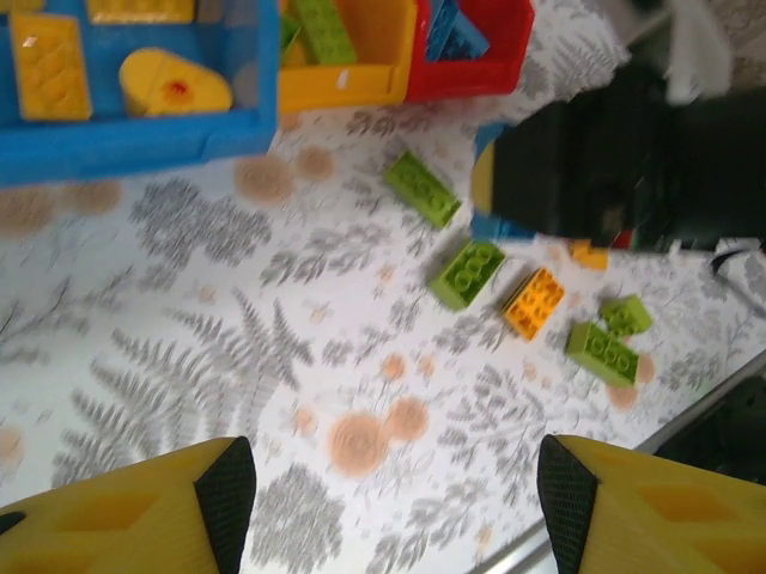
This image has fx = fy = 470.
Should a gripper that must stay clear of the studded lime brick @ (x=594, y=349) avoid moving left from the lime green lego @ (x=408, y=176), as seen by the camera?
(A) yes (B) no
B
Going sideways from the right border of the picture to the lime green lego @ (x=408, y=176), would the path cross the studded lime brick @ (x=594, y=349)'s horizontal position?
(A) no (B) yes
B
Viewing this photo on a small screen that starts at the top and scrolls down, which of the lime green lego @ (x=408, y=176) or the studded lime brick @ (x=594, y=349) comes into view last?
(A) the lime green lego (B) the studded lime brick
B
